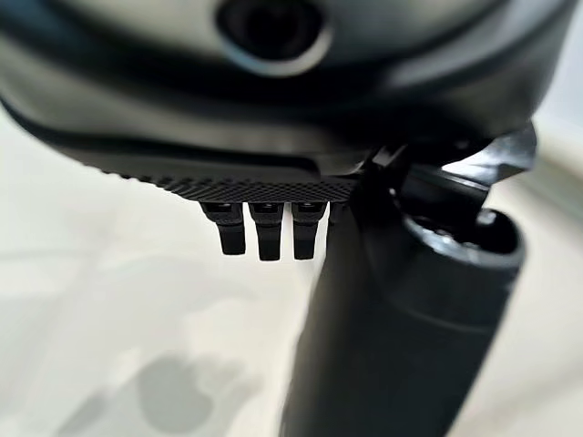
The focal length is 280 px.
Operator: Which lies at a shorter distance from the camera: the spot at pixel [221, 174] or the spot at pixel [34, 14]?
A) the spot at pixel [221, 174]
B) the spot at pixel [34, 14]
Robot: B
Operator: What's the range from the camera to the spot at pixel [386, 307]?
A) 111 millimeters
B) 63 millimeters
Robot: B
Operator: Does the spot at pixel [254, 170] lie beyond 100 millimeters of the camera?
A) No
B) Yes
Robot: A
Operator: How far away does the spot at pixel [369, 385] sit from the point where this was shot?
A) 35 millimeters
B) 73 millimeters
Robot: B
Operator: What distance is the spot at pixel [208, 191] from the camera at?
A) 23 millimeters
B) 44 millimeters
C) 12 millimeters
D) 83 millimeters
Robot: D
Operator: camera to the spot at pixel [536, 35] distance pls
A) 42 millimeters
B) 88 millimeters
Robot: A
